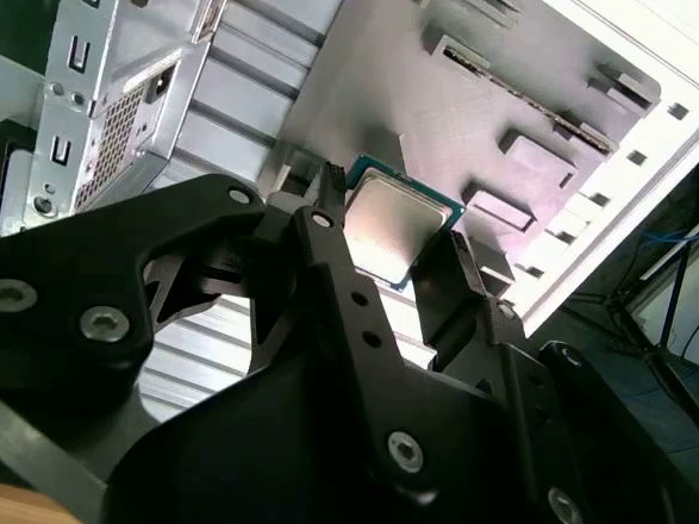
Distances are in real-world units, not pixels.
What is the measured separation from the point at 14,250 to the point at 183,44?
0.203 metres

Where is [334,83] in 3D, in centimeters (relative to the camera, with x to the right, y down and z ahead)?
(-1.0, -12.1, 31.6)

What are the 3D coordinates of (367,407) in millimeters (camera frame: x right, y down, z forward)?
(3, 21, 68)

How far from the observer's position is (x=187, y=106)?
0.322 metres

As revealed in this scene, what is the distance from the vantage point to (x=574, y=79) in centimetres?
31.2

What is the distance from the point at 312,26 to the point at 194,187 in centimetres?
24.0

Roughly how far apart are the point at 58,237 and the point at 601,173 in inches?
14.84

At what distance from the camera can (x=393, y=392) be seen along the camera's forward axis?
0.239 ft

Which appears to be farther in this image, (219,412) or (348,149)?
(348,149)

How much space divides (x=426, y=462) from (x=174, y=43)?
225 millimetres

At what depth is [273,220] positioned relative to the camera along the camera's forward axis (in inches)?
4.50

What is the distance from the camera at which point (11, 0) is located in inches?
10.55

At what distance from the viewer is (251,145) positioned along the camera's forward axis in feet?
1.137

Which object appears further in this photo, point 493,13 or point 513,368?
point 493,13

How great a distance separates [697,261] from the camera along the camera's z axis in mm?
1247

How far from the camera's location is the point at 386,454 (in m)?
0.063

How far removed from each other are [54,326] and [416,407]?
0.052 m

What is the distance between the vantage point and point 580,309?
1.475 metres

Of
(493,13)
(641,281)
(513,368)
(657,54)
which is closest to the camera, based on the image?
(513,368)

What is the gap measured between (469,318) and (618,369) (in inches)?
73.16

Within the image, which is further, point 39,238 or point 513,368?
point 513,368

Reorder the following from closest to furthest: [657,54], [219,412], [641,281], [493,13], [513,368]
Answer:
[219,412] < [513,368] < [493,13] < [657,54] < [641,281]

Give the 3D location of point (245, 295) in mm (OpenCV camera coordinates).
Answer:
(-24, 8, 111)
